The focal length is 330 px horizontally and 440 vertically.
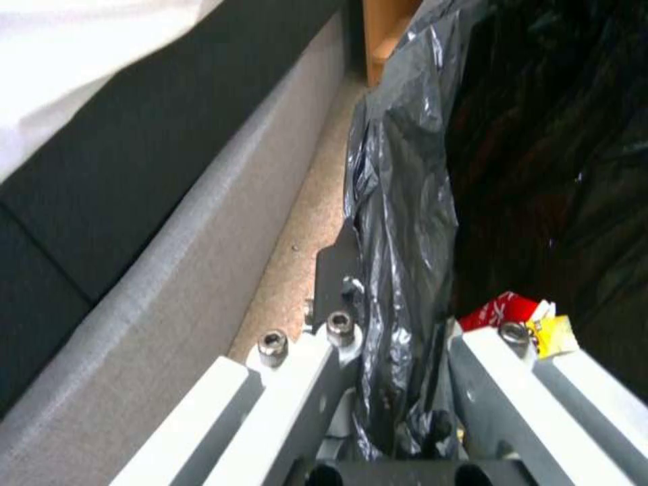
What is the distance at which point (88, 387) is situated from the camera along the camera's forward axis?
0.994 ft

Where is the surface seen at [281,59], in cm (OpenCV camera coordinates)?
(-6.4, -21.3, 49.5)

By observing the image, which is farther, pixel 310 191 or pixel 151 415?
pixel 310 191

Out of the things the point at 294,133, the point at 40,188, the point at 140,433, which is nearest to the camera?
the point at 40,188

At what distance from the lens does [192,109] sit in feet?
1.204

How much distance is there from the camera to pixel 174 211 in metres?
0.386

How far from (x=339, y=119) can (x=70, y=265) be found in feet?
1.917

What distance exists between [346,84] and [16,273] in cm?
72.4

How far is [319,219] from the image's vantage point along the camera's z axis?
599 millimetres

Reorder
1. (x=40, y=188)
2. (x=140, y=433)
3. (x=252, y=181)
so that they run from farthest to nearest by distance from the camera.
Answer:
1. (x=252, y=181)
2. (x=140, y=433)
3. (x=40, y=188)

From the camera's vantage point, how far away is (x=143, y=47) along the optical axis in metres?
0.295

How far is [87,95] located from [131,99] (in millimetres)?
40

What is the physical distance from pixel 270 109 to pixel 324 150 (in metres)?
0.226

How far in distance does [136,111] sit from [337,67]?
0.530 meters

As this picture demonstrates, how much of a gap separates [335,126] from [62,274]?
57.0 cm

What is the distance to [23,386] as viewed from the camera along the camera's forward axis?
0.919 feet

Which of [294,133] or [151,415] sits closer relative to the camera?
[151,415]

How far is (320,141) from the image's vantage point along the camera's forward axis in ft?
2.374

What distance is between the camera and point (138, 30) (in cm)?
28.9

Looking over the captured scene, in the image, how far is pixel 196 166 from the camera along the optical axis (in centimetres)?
40.0

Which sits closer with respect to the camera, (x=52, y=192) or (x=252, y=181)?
(x=52, y=192)

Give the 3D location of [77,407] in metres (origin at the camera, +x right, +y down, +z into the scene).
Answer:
(-0.228, 0.112, 0.299)

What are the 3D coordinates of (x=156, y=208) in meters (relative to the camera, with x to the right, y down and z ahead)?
(-0.185, -0.032, 0.361)
